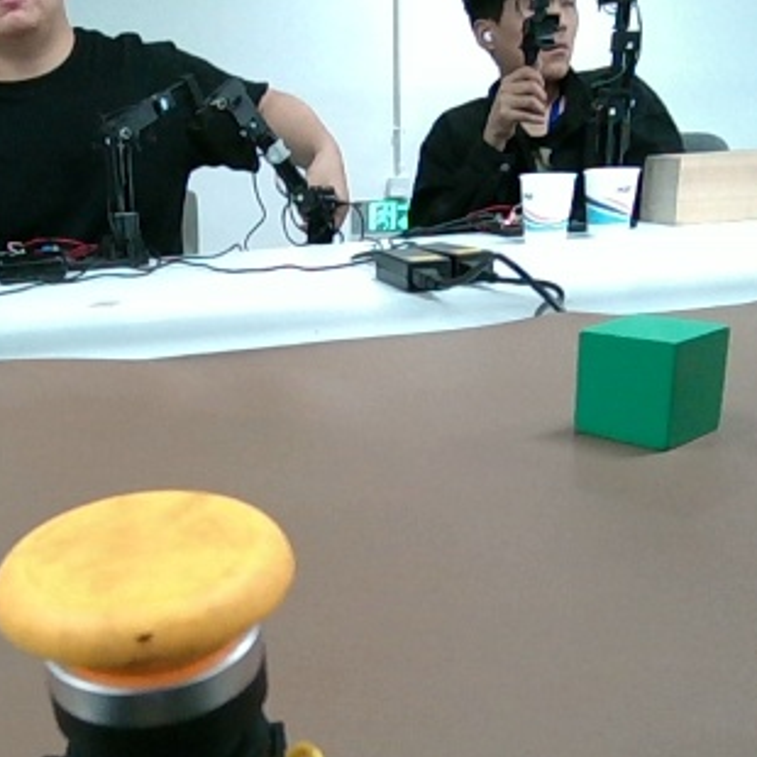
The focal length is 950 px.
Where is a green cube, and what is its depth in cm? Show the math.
Pixel: (650, 369)
Edges: (577, 376), (720, 387)
Apparent size = √((720 − 577)² + (387 − 376)²) = 143 px
Real size ≈ 6.4 cm
Distance = focal length × real size ÷ apparent size = 950 × 6.4 ÷ 143 = 42.5 cm
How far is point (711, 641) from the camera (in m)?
0.271
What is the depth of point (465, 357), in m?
0.605
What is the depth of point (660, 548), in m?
0.331
